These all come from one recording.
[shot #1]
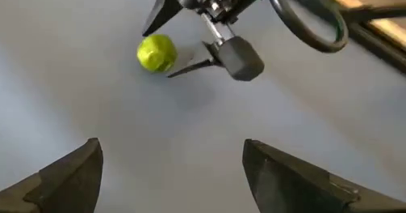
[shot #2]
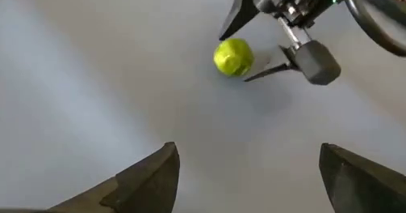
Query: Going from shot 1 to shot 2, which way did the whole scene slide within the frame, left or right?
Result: right
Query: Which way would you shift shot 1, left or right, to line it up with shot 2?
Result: right
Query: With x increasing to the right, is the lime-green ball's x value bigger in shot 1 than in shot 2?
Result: no
